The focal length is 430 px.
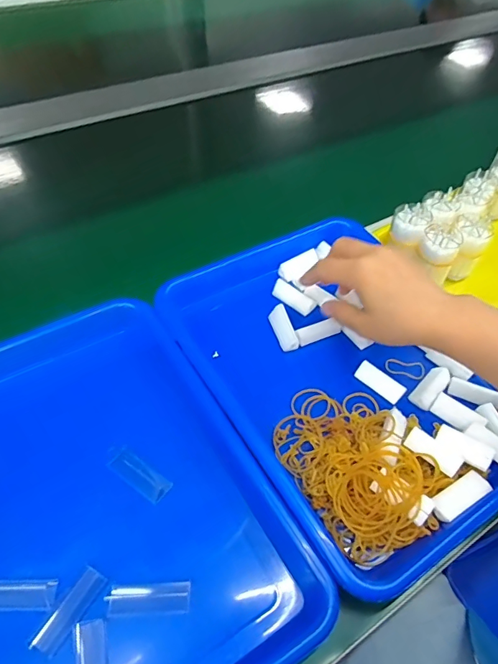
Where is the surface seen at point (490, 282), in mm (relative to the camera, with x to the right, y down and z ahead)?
(331, -65, 581)

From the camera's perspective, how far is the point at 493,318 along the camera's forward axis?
0.964 ft

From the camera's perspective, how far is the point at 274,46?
6.445 ft

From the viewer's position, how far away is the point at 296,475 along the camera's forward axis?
32.9 centimetres

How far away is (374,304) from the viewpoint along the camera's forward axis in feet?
1.095

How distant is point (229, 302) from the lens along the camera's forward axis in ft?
1.492

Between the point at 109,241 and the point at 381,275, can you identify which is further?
the point at 109,241

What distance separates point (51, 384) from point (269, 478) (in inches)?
8.50

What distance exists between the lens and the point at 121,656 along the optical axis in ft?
0.845

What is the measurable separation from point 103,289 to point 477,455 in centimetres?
79.2

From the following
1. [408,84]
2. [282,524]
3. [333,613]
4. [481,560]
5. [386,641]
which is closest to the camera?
[333,613]

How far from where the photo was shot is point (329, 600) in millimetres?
256

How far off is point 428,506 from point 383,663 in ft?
0.705

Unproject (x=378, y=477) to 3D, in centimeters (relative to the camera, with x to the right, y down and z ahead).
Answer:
(9.5, 10.6, 29.7)

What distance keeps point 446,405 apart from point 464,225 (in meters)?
0.201

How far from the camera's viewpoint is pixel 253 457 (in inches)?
12.58

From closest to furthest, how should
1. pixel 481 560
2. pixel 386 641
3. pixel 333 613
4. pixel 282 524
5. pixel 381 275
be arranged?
1. pixel 333 613
2. pixel 282 524
3. pixel 381 275
4. pixel 386 641
5. pixel 481 560

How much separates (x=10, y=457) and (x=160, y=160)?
1.172 meters

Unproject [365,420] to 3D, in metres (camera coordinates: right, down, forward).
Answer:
(0.099, 0.076, 0.352)

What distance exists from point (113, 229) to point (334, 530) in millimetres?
798

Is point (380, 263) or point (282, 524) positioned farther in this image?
point (380, 263)

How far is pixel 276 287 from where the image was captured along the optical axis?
0.452m

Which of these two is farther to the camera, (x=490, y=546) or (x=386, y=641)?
(x=490, y=546)
